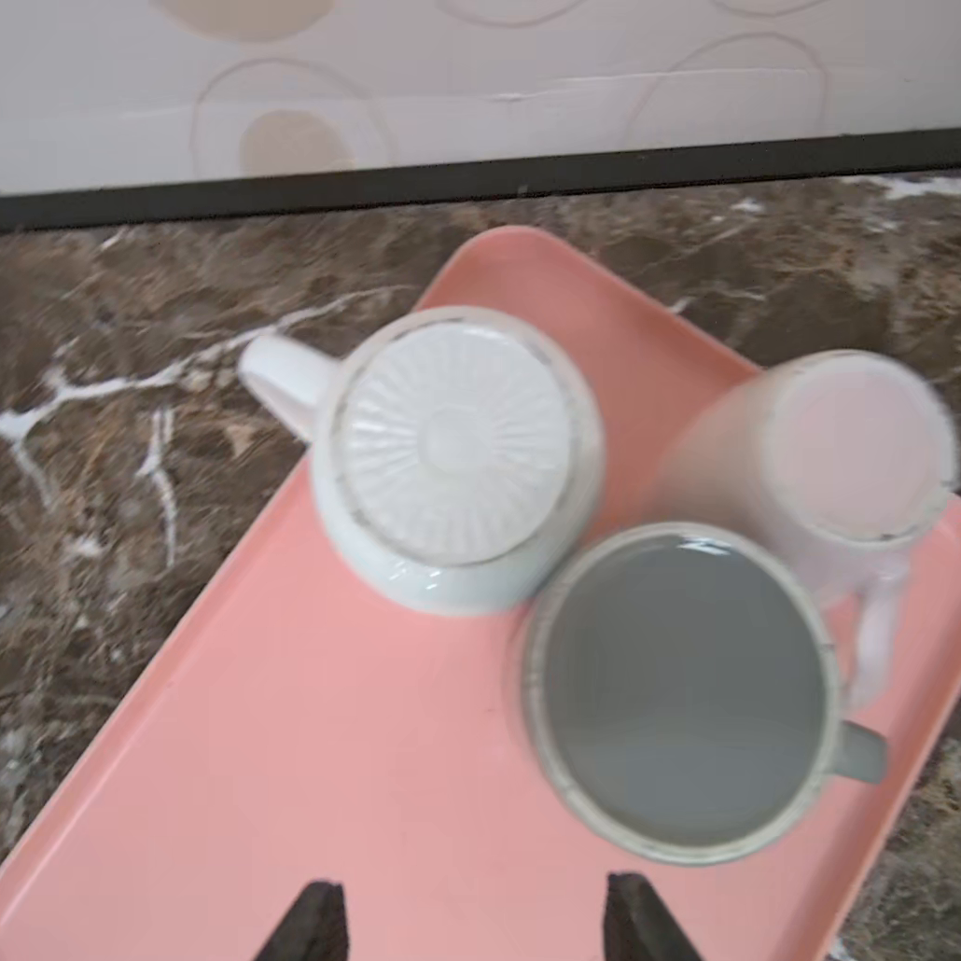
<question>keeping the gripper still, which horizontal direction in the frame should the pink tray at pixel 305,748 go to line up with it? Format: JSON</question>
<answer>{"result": "right"}</answer>
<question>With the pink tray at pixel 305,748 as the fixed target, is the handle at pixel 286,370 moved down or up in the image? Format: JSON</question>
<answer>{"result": "down"}</answer>
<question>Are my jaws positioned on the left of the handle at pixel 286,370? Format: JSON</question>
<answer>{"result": false}</answer>
